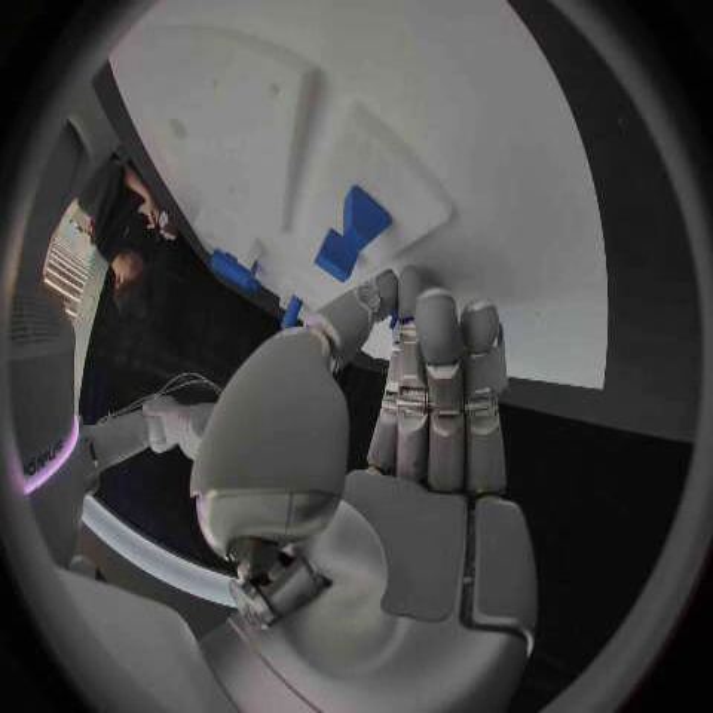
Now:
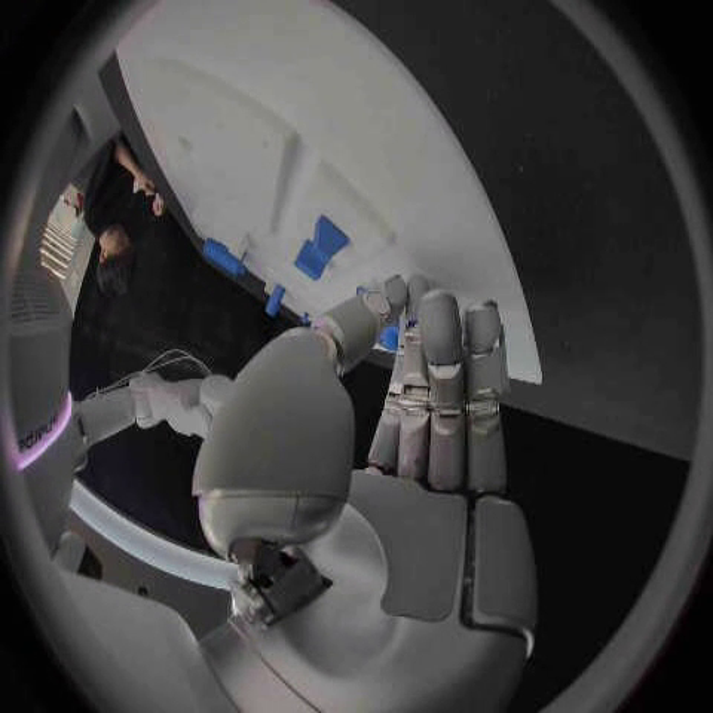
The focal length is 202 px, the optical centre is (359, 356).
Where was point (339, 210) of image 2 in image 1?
[379, 176]
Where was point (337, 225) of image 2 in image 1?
[376, 198]
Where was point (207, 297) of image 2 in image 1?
[221, 318]
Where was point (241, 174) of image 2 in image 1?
[246, 154]
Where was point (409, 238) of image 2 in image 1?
[469, 212]
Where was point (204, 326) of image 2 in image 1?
[219, 347]
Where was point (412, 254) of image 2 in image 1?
[470, 236]
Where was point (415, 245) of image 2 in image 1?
[476, 222]
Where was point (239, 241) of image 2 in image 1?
[249, 248]
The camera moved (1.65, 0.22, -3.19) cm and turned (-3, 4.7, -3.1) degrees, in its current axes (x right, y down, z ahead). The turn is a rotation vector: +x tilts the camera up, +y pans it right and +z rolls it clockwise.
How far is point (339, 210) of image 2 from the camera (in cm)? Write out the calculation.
In image 1: (379, 176)
Lens distortion: too large to triangulate
Depth ≈ 9.7 cm
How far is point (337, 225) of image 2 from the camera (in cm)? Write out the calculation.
In image 1: (376, 198)
Lens distortion: too large to triangulate
Depth ≈ 10.8 cm
